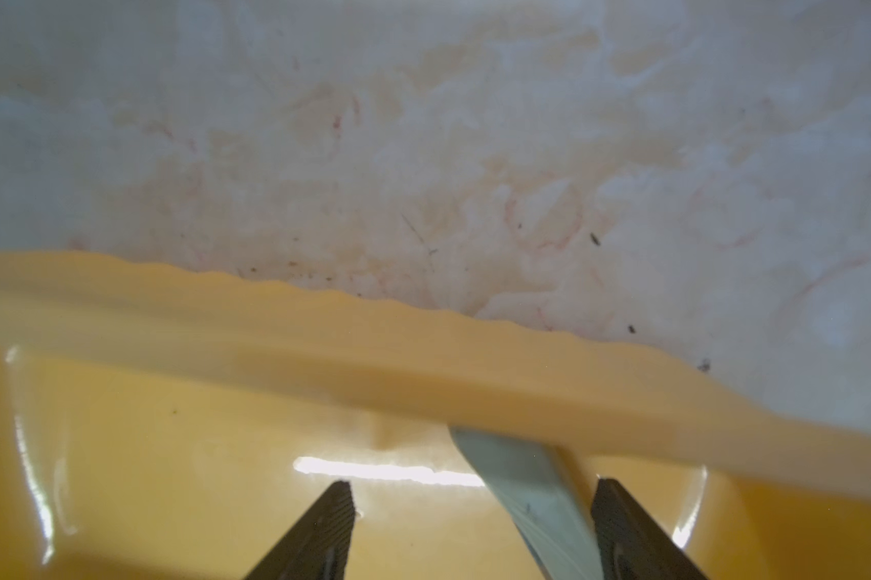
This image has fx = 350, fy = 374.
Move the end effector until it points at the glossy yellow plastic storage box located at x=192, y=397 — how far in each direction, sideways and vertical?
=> Go 9.0 cm left and 1.1 cm up.
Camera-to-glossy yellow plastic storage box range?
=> The glossy yellow plastic storage box sits about 10.7 cm away.
